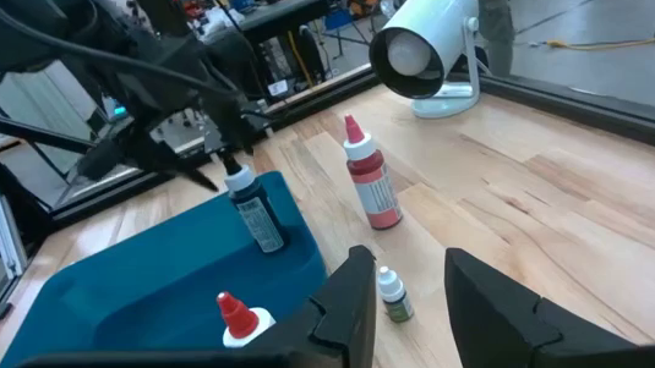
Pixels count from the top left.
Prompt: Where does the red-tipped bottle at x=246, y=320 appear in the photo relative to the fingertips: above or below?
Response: Below.

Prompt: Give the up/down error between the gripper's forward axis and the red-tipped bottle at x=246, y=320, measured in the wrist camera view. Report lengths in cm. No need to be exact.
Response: Down: 8 cm.

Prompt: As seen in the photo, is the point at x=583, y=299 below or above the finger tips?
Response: Below.

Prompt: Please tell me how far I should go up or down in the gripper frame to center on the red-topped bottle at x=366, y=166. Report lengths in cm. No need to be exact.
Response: Down: 5 cm.

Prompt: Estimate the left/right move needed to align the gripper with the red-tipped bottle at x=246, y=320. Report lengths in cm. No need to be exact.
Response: Left: 8 cm.

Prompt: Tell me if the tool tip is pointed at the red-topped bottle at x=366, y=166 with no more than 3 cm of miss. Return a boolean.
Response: False

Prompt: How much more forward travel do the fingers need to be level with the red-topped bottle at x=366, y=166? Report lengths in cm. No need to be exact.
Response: About 25 cm.

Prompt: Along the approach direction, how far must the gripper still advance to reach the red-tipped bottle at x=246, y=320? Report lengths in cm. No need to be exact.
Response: About 7 cm.

